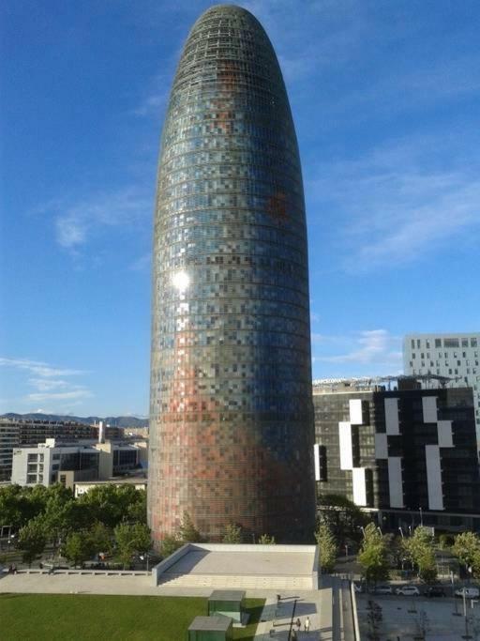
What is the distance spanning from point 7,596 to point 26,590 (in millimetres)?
2418

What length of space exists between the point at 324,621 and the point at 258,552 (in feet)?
86.9

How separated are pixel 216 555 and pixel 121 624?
83.0 ft

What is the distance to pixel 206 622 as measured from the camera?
44.2 m

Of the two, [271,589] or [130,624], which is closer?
[130,624]

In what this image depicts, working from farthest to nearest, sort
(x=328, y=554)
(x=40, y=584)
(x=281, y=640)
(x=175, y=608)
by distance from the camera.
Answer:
(x=328, y=554) > (x=40, y=584) > (x=175, y=608) > (x=281, y=640)

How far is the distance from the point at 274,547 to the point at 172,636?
2953 cm

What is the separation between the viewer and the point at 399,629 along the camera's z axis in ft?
219

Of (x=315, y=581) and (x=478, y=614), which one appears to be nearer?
(x=315, y=581)

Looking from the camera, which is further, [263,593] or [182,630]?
[263,593]

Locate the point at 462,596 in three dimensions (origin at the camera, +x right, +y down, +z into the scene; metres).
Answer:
(31.71, 39.25, 79.00)

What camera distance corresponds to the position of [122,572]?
66750mm

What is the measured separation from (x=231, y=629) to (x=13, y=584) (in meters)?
31.0

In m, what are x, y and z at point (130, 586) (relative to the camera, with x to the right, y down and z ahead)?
(-11.96, 29.05, 60.75)

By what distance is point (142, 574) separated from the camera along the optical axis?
2611 inches

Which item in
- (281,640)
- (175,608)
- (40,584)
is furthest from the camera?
(40,584)

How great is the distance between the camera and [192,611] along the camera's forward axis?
5191 centimetres

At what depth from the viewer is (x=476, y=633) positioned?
6412cm

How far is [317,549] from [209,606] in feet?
74.7

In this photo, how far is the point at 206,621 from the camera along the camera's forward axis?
146 feet

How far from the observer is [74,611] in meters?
53.1

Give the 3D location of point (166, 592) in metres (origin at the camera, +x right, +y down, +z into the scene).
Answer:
(-7.70, 28.46, 58.06)

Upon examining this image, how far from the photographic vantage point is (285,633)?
150 feet
